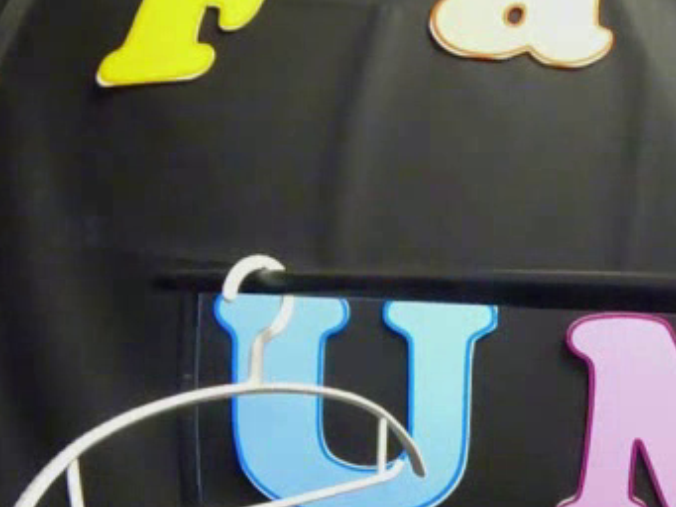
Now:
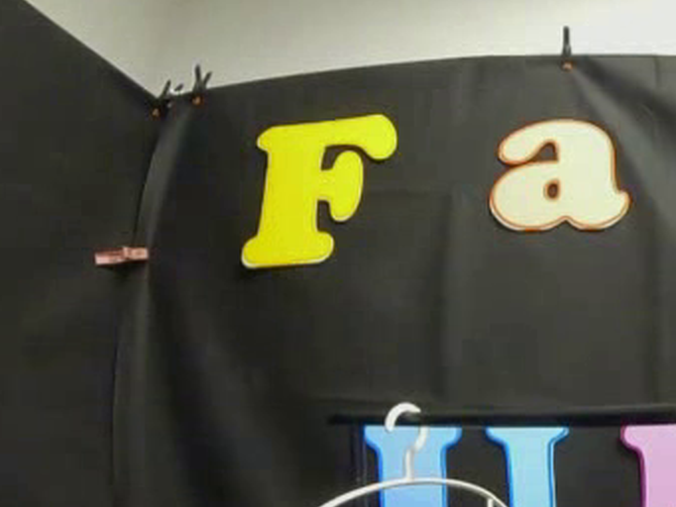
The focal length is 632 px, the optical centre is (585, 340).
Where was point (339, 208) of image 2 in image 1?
[232, 17]
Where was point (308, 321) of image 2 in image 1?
[164, 154]
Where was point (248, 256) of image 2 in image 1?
[106, 72]
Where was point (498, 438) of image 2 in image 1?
[399, 325]
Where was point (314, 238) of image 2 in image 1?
[191, 50]
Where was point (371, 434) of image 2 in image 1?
[224, 308]
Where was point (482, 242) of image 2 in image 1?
[412, 66]
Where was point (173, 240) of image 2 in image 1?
[25, 60]
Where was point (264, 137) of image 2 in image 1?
out of view
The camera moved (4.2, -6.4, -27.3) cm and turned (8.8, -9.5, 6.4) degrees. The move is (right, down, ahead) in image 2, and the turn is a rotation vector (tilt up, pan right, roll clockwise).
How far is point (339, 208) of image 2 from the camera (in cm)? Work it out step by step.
In image 1: (232, 17)
Lens distortion: too large to triangulate
Estimated depth ≈ 107.8 cm
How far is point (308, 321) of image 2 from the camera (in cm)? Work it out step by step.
In image 1: (164, 154)
Lens distortion: too large to triangulate
Estimated depth ≈ 104.2 cm
